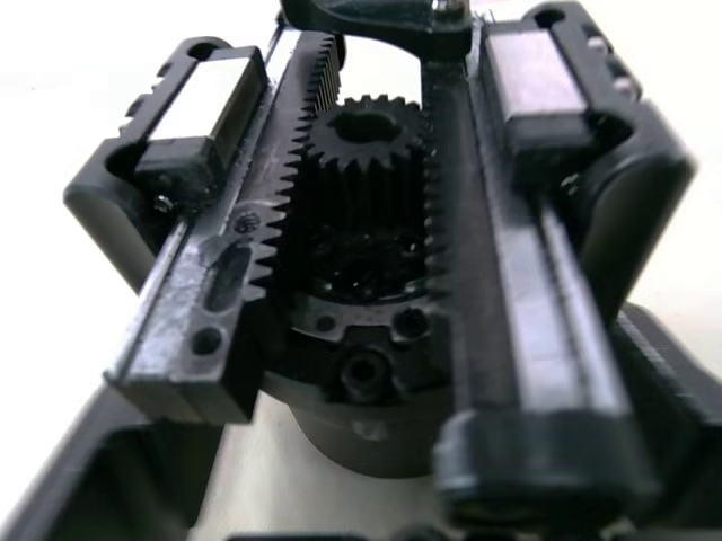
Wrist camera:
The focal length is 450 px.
Estimate the distance from the camera to the surface at column 416, row 307. -> 0.066 m.
How far back from the lens is the surface at column 314, row 397? -> 0.064 m.
Work out how far the surface at column 54, row 482 is from the camera's viewpoint. -> 0.065 m.
Where along the depth axis is the surface at column 170, row 200, counting from the camera? -> 0.062 m.
How far away from the viewer does the surface at column 368, row 202 sit? -> 0.072 m.
Please estimate how far the surface at column 170, row 200 lies from the surface at column 368, row 202. -> 0.030 m.
Judging from the image, how far is the surface at column 314, row 397 from the surface at column 54, row 482? -> 0.041 m.
What's the depth of the surface at column 327, row 292 in this frame? -> 0.070 m.
